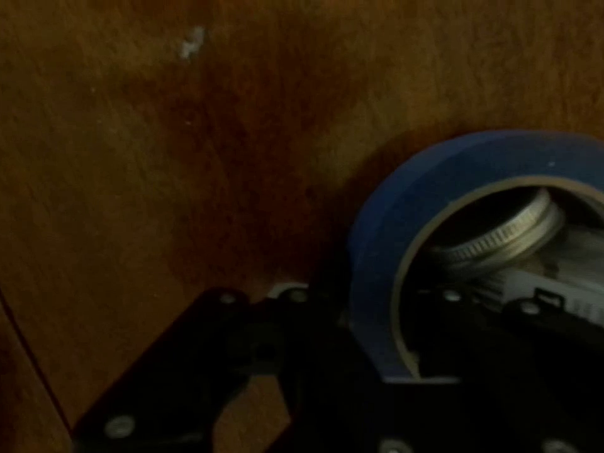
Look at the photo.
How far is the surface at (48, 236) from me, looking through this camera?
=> 0.151 meters
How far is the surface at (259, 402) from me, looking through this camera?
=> 0.117 meters
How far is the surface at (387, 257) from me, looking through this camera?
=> 0.143 meters
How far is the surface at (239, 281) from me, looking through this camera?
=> 0.166 meters
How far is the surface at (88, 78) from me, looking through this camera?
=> 0.141 meters
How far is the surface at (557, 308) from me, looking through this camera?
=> 0.125 meters
